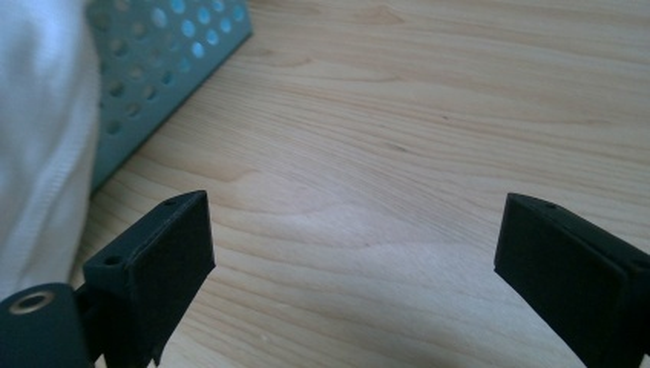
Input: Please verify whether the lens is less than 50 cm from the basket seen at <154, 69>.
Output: yes
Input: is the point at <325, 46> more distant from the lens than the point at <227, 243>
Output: yes
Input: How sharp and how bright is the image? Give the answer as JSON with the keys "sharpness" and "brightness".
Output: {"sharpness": "slightly soft", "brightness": "moderate"}
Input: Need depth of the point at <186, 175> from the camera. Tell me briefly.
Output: In camera coordinates, the point at <186, 175> has a depth of 19.1 cm.
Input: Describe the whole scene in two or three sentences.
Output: Two dark gripper fingers reach in from the lower left and lower right over a pale wood-grain surface. At the upper left is a blue-green item with rows of round holes, partly hidden by white fabric along the left edge. The middle of the surface is empty.
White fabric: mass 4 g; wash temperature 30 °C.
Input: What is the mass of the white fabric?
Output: 4 g
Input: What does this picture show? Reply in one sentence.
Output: It shows a light wood-grain surface seen between two dark gripper fingers, with a blue-green perforated object and some white fabric at the left.
